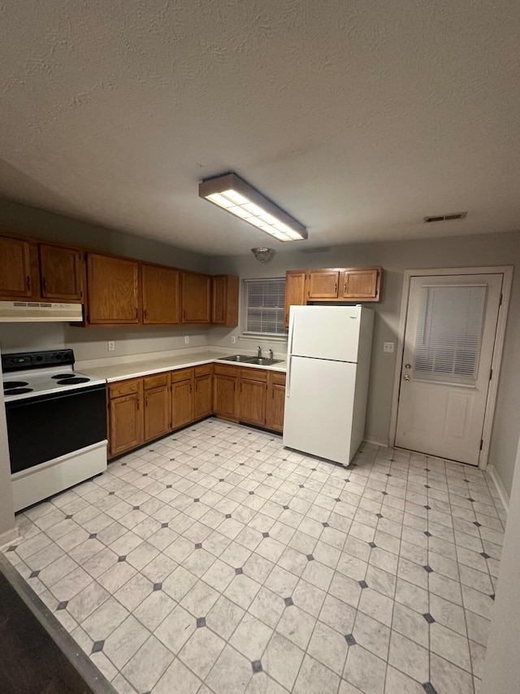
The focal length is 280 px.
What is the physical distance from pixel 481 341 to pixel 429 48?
9.32 ft

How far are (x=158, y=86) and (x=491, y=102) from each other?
131cm

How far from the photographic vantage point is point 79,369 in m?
3.10

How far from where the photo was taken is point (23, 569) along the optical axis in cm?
173

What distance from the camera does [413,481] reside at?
2.80m

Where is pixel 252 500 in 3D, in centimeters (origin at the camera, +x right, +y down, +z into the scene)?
(-7, 132, 244)

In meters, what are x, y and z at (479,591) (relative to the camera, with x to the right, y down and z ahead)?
(1.33, 1.48, 1.71)

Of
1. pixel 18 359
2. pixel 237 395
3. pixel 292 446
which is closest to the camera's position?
pixel 18 359

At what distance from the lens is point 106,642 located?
1.38m

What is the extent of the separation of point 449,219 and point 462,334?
49.0 inches

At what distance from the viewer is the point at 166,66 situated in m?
1.01

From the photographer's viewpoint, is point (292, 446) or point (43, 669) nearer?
point (43, 669)

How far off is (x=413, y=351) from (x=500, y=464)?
133cm

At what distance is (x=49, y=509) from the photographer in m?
2.26

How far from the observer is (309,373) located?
3.12 metres

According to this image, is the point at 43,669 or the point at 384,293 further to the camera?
the point at 384,293

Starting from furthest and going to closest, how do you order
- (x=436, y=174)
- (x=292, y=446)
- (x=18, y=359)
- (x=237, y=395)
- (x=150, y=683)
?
(x=237, y=395) > (x=292, y=446) > (x=18, y=359) > (x=436, y=174) > (x=150, y=683)

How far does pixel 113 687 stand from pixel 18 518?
1532 millimetres

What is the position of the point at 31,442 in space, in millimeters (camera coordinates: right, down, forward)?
(-1791, 744, 2215)

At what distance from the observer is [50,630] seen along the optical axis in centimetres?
136

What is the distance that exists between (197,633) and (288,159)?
2547 millimetres

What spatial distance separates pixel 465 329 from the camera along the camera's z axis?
3.00 metres

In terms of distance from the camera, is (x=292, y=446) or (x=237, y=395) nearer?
(x=292, y=446)
